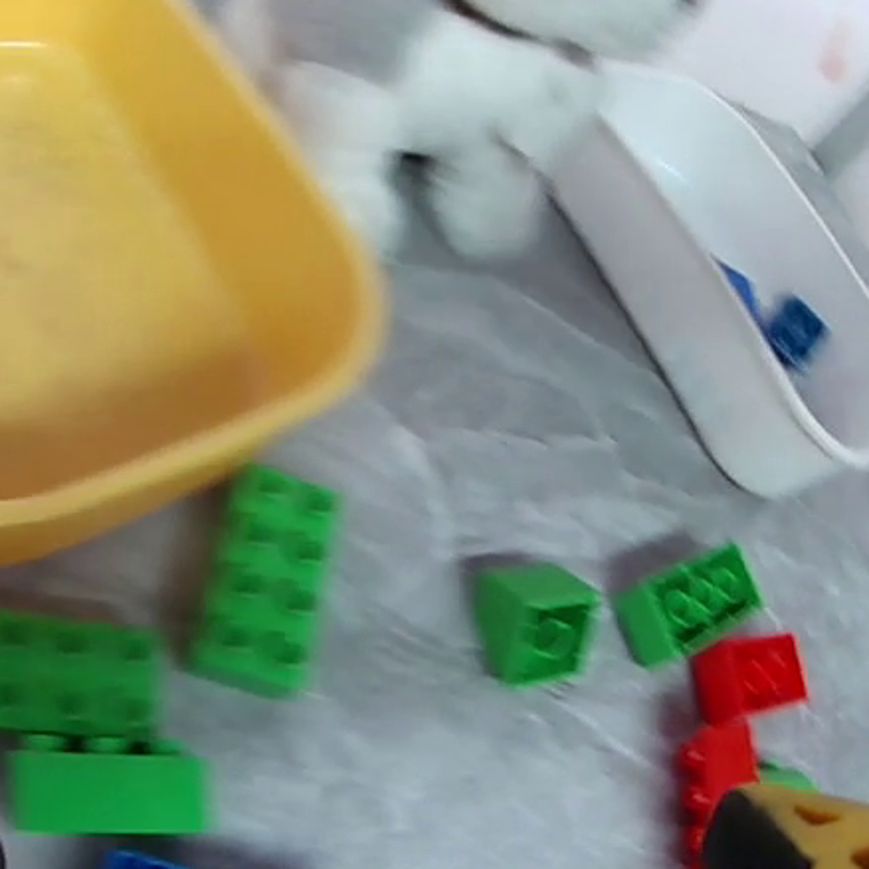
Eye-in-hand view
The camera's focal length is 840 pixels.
[request] Is the gripper to the right of the yellow tub located at (46, 254)? Answer yes or no.
[reply] Yes.
[request] Looking at the photo, should the gripper move up or down to increase its distance from the yellow tub located at (46, 254)?
[reply] Down.
[request] gripper goes 290 mm forward, fingertips past the yellow tub located at (46, 254)? Answer yes or no.
[reply] Yes.
